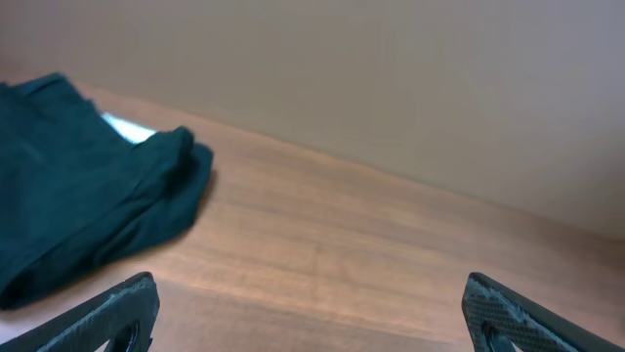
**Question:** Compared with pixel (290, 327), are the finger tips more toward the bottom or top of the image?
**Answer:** top

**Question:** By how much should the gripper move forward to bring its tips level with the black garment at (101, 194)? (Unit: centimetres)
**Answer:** 18.3 centimetres

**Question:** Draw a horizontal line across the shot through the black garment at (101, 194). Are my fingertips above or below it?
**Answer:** below

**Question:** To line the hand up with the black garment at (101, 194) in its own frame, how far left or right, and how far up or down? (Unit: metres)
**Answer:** 0.196 metres left, 0.070 metres down

